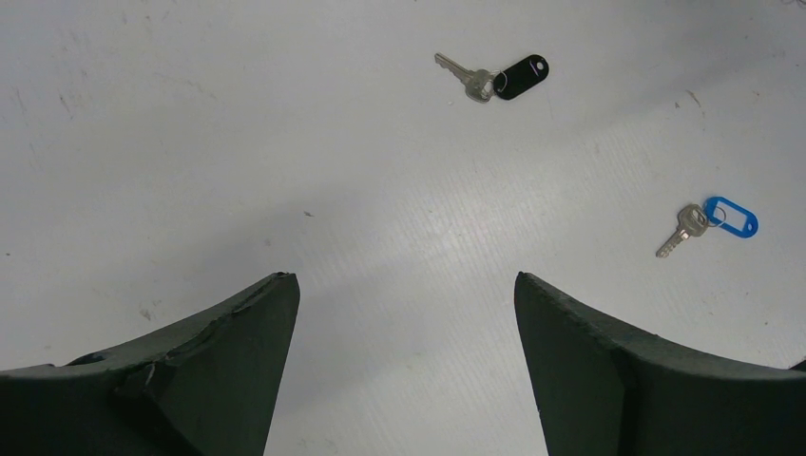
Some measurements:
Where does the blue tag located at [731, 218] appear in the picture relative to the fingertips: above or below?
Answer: The blue tag located at [731, 218] appears above the fingertips in the picture.
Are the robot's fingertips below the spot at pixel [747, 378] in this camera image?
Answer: No.
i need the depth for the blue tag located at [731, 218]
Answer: The camera is 332 mm from the blue tag located at [731, 218].
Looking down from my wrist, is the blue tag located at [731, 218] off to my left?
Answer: no
